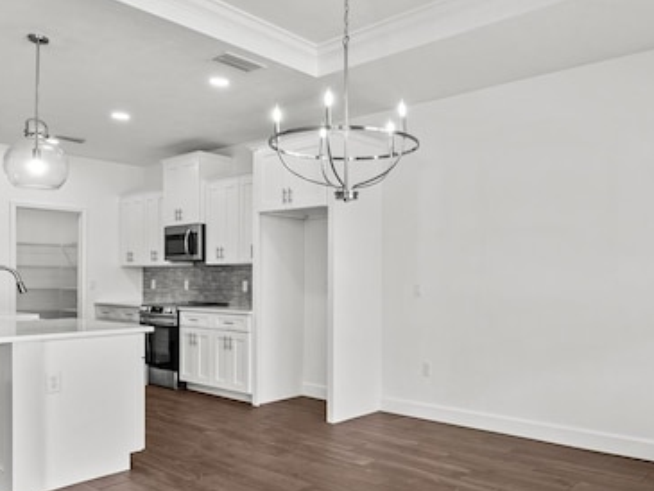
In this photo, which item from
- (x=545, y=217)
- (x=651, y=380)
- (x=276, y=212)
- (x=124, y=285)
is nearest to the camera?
(x=651, y=380)

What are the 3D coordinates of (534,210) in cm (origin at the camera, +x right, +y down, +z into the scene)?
(155, -26, 422)

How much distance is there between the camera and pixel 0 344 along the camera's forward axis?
353cm

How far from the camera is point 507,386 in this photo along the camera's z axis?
429 cm

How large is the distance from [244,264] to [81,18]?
3.16 m

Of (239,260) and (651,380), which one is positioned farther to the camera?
(239,260)

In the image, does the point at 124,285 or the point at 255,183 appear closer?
the point at 255,183

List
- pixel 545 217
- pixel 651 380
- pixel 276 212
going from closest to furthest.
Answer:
pixel 651 380
pixel 545 217
pixel 276 212

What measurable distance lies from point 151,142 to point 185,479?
4.48m

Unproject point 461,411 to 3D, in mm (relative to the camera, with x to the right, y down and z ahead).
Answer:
(1096, 1351, 4570)

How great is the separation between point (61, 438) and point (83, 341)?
567mm

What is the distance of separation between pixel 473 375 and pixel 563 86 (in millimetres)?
2284

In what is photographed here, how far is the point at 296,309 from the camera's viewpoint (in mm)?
6031

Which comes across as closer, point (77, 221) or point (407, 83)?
point (407, 83)

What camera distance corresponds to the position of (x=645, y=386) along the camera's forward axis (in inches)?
138

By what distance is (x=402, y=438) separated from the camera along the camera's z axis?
4.28 metres

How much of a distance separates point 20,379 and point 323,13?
2.77m

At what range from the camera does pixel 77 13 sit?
376 cm

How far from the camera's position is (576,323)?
12.8 ft

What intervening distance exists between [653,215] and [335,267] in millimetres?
2474

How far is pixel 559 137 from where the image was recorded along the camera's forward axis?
13.5ft

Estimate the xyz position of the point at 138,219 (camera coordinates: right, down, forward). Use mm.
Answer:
(-2303, -297, 7873)

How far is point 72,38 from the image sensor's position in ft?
13.6
